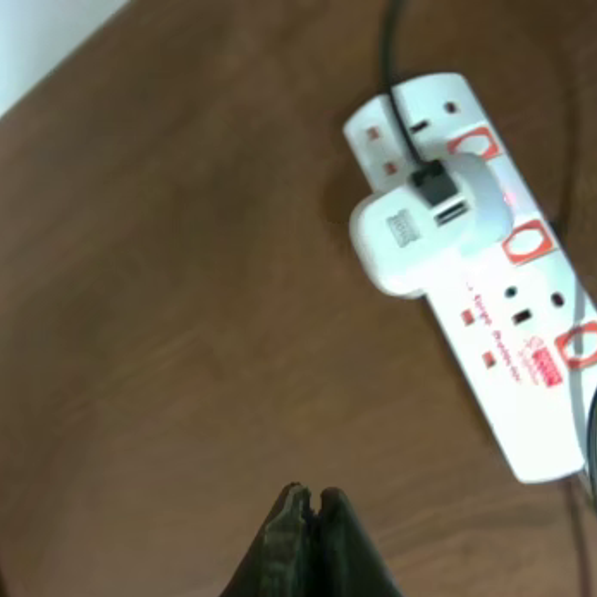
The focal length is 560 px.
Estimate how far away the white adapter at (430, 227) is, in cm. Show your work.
True size ≈ 6.9 cm
Opposite edges: (362, 263), (501, 191)
Size in pixels = sqrt((501 - 362)^2 + (263 - 191)^2) = 157 px
Depth = focal length * true size / size in pixels = 560 * 6.9 / 157 = 24.6 cm
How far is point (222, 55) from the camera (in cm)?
37.1
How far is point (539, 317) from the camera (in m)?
0.259
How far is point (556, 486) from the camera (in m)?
0.274
